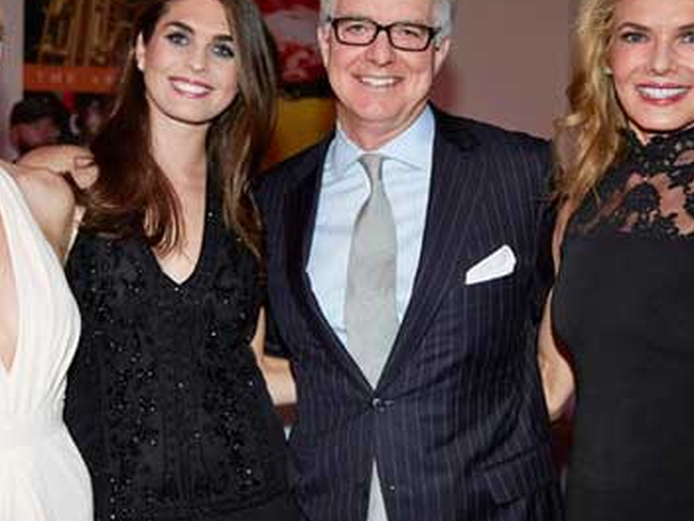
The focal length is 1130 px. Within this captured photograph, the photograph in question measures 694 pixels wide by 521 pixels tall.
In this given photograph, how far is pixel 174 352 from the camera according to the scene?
7.79 ft

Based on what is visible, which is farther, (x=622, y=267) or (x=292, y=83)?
(x=292, y=83)

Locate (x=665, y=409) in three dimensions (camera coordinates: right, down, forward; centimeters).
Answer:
(59, 28, 214)

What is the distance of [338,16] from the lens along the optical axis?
252 cm

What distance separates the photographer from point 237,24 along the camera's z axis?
254 cm

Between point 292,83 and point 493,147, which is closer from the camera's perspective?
point 493,147

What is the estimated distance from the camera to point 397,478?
2273 mm

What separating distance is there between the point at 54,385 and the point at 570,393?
122 centimetres

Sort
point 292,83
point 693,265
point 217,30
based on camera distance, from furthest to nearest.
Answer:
point 292,83 → point 217,30 → point 693,265

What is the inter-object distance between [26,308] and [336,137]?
86 centimetres

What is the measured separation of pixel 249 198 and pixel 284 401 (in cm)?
50

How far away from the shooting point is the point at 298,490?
244 centimetres

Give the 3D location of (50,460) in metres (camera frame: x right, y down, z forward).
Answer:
(-0.56, 0.38, 2.13)

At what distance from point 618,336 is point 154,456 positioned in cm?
96

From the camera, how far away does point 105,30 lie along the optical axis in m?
6.62

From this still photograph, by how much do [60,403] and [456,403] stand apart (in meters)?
0.79

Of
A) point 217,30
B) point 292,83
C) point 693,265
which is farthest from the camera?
point 292,83

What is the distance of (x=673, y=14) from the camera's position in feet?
7.25

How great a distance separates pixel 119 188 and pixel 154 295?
0.27m

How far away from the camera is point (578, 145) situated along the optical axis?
247 centimetres

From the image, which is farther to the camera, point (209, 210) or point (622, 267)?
point (209, 210)

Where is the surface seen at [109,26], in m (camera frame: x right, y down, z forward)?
(-1.40, -1.38, 6.64)

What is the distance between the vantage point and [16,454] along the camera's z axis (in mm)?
2067
